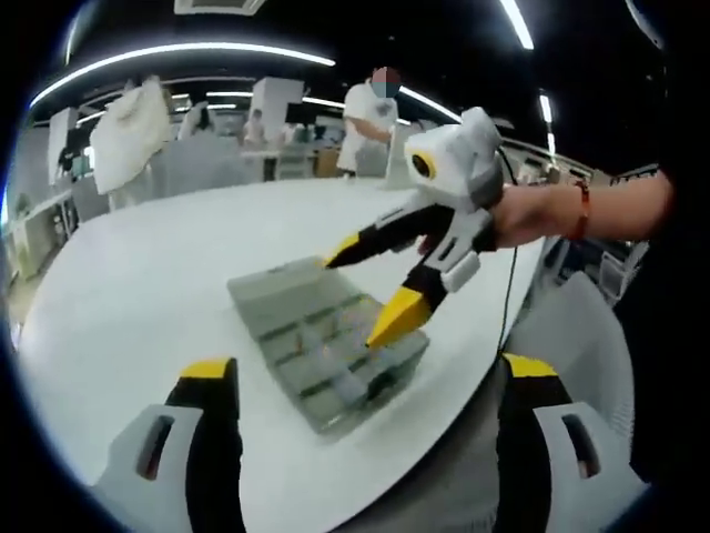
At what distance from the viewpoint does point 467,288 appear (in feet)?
1.51

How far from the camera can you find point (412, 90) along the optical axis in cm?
389.4

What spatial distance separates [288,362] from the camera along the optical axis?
0.694ft

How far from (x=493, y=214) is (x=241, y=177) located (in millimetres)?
1325

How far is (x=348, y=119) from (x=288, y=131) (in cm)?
225.4

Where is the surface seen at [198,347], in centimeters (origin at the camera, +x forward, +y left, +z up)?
(23.6, 21.8, -11.5)

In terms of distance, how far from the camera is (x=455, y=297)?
42.7cm

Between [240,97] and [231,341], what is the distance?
507.4 centimetres

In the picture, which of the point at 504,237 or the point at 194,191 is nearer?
the point at 504,237

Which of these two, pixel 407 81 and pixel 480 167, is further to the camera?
pixel 407 81

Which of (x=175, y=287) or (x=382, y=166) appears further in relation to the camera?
(x=382, y=166)

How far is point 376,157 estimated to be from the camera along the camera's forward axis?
1545 millimetres

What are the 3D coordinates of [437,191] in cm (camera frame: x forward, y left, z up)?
(19.0, -6.2, 5.8)

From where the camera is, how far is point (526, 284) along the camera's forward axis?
0.51m

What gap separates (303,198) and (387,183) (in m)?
0.52

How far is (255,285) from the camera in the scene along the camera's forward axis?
1.031ft

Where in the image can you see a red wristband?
[580,208]

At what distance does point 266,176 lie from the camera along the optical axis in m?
2.77
